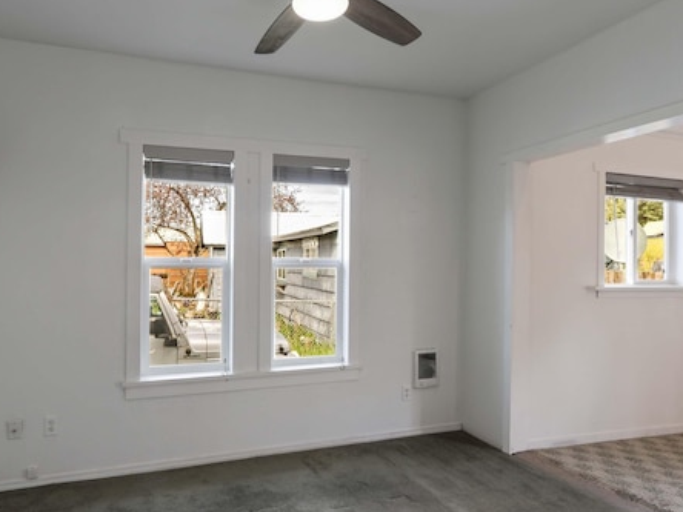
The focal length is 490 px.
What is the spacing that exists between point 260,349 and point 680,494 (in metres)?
2.81

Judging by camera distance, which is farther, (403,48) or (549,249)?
(549,249)

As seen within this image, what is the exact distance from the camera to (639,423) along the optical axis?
14.2 feet

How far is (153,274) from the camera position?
329 centimetres

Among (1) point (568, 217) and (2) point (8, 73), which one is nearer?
(2) point (8, 73)

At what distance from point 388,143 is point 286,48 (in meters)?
1.20

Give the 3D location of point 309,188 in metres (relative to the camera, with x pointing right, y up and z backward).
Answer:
(-0.26, 0.53, -3.79)

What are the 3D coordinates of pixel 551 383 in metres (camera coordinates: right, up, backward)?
(1.65, -1.02, -4.01)

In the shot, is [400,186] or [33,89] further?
[400,186]

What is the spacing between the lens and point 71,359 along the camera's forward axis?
298 cm

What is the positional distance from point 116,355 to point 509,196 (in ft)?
9.99

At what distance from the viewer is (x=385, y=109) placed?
398 centimetres

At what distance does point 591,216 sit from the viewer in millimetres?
4193

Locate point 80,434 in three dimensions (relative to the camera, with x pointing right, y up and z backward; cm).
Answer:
(-170, -116, -299)

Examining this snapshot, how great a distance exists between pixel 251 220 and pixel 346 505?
1.97 m

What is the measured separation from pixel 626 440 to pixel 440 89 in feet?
10.7

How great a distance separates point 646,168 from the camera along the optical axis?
4.44 metres

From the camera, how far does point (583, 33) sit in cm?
310

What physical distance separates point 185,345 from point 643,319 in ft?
12.5

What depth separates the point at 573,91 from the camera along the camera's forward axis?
3281mm

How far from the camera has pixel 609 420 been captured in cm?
421
